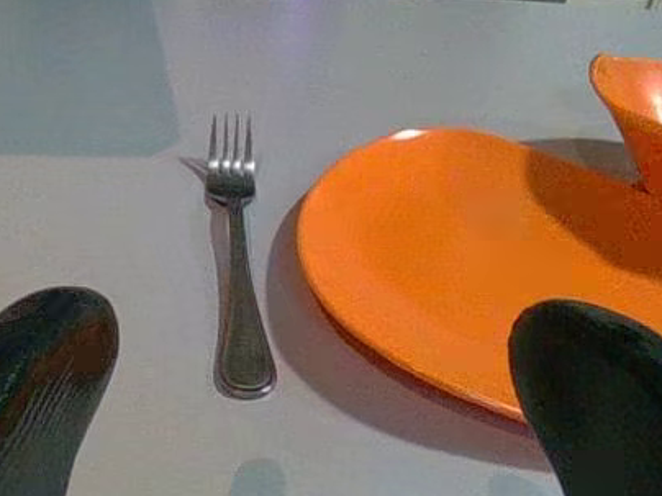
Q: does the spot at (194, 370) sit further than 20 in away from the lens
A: no
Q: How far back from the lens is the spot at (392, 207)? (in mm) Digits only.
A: 335
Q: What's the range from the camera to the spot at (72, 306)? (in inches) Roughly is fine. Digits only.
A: 3
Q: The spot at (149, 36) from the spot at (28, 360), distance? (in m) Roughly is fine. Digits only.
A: 0.50
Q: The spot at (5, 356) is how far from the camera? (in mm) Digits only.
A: 70
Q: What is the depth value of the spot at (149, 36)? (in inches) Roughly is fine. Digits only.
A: 21
